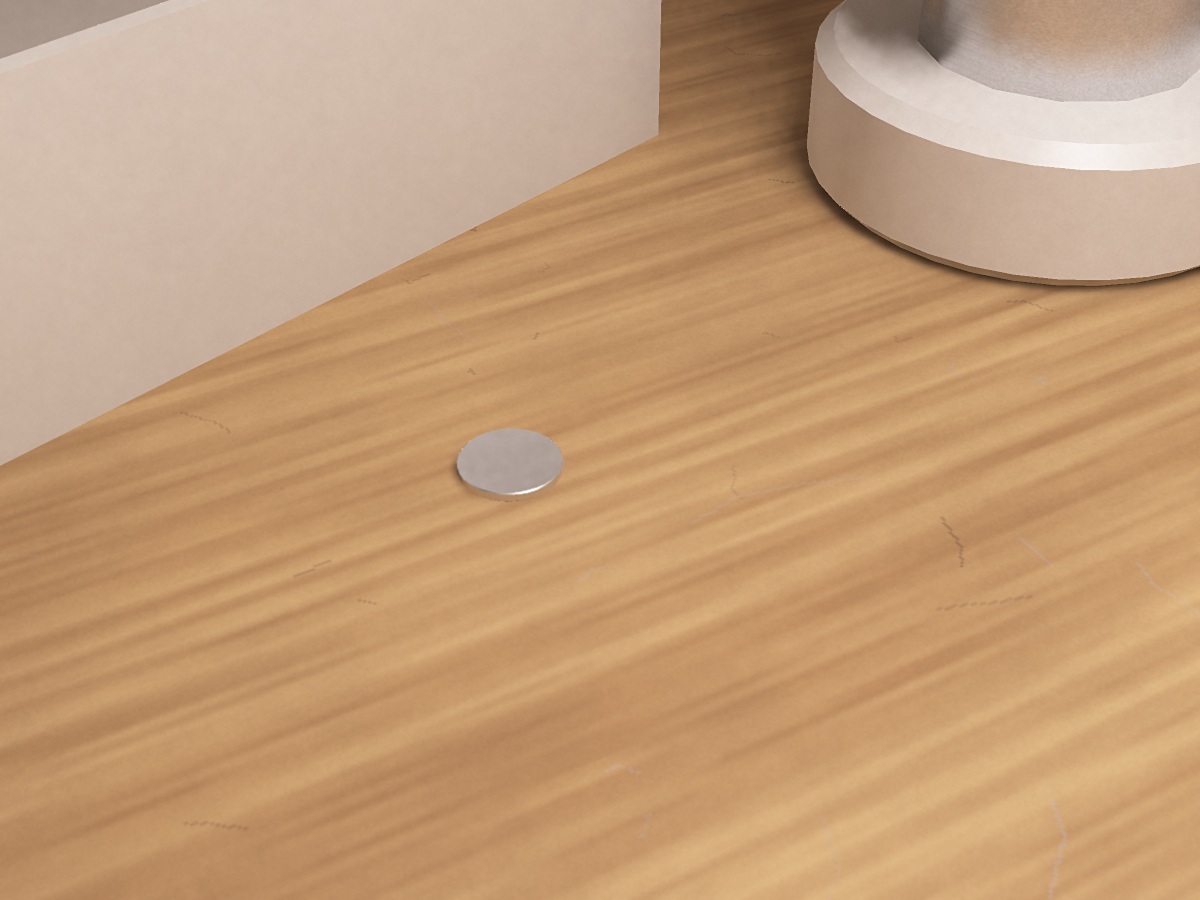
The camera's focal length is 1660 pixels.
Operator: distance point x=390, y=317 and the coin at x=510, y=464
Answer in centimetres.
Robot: 6 centimeters
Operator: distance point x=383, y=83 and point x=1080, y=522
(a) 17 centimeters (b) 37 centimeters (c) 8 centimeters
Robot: a
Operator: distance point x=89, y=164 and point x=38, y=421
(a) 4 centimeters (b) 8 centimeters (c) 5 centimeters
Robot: c
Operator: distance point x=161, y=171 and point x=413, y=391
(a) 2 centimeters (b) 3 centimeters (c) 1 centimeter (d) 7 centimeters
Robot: d
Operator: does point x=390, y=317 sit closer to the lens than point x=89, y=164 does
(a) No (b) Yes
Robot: a
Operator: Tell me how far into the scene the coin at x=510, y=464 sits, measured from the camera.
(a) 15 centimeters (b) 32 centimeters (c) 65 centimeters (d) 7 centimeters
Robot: b
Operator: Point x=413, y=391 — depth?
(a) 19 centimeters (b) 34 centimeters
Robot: b
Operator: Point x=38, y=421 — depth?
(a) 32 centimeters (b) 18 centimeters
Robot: a
